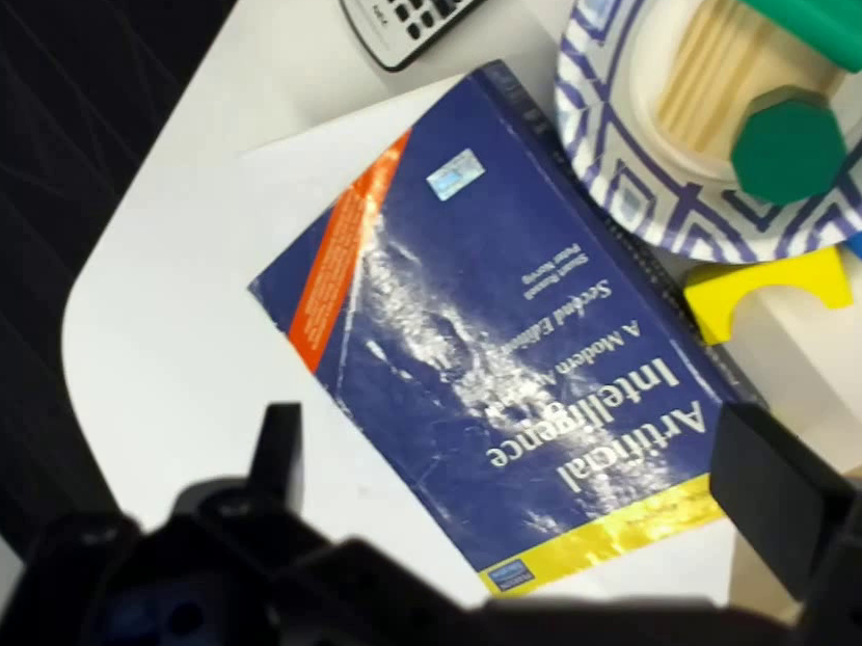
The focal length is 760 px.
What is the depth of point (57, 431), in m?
2.084
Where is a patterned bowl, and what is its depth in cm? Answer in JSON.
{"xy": [625, 202], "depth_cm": 33.4}
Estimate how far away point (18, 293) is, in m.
1.911
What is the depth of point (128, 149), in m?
1.558
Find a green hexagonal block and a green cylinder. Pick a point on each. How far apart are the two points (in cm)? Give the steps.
Green hexagonal block: pixel (789, 153), depth ≈ 28.8 cm
Green cylinder: pixel (828, 16), depth ≈ 28.2 cm
Offset in the image plane ≈ 5.0 cm
Depth offset = 28.8 - 28.2 = 0.6 cm
Total distance = sqrt(offset in the image plane^2 + depth offset^2) = sqrt(5.0^2 + 0.6^2) = 5.0 cm
